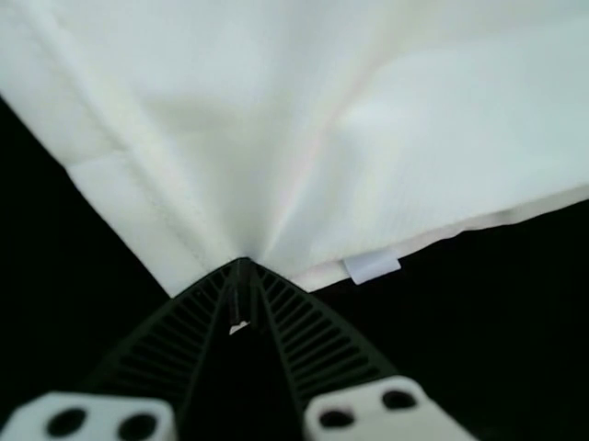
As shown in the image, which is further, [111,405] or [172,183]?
[172,183]

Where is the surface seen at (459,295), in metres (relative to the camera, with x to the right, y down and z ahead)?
(0.068, 0.031, 0.162)

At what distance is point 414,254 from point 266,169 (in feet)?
0.21

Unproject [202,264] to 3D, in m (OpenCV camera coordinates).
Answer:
(-0.029, 0.018, 0.148)

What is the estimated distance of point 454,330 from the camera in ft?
0.55

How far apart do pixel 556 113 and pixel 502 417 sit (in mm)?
137

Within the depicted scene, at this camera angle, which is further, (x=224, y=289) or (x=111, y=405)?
(x=224, y=289)

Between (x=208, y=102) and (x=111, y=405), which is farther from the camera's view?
(x=208, y=102)

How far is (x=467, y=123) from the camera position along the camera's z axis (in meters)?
0.15

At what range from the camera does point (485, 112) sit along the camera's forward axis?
155 mm

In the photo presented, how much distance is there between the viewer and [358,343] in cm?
10.1

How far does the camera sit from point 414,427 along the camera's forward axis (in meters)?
0.08

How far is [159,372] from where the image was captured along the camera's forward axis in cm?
9.1

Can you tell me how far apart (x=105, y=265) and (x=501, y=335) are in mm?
154

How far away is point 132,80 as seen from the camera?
130 mm

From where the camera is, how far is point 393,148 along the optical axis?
149 millimetres

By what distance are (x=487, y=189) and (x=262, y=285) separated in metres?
0.09

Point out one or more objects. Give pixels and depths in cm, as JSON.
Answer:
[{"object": "white shirt", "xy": [304, 129], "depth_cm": 14.2}, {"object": "small label", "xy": [373, 266], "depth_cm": 15.9}, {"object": "black bench", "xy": [515, 304], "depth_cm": 16.6}]
